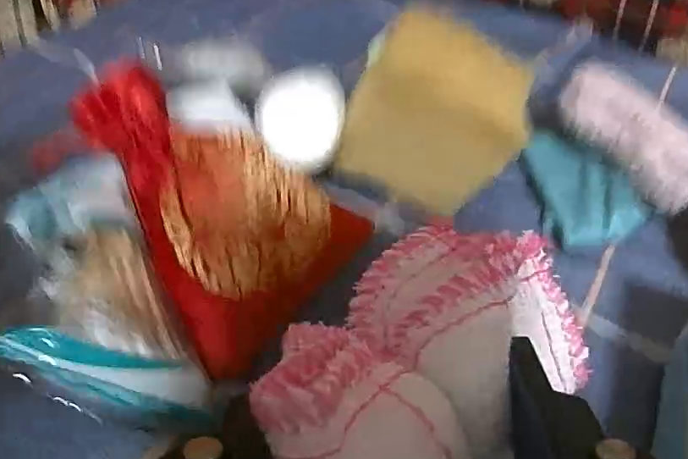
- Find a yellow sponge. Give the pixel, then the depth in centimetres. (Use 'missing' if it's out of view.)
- <433, 117>, 17.7 centimeters
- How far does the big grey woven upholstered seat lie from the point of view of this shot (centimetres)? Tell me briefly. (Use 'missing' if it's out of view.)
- missing
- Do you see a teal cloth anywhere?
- yep
